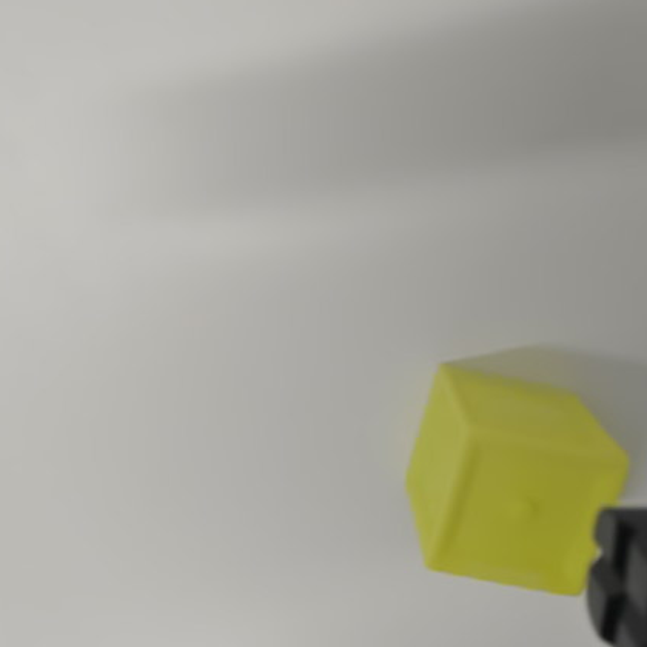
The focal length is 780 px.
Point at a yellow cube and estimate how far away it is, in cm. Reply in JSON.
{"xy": [515, 472], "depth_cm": 24.8}
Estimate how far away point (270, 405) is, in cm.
30.2
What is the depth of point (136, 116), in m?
0.27
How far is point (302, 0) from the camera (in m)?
0.26
